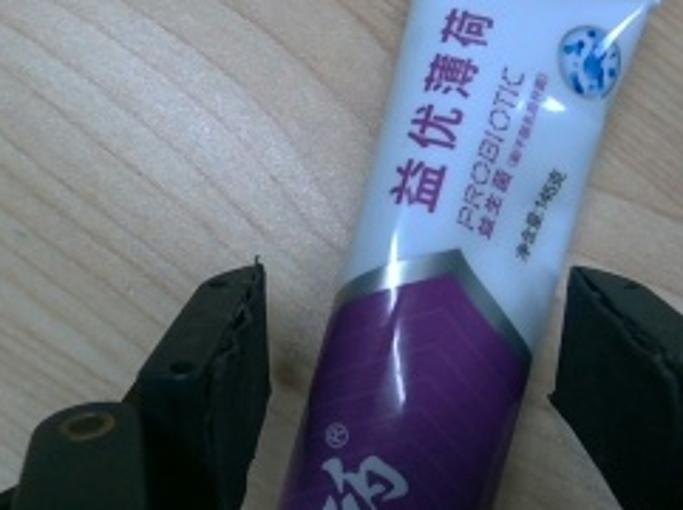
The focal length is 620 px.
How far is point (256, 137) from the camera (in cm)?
11.8
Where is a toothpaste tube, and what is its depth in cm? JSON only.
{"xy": [522, 29], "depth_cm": 10.5}
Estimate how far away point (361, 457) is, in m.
0.09
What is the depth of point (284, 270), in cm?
11.5
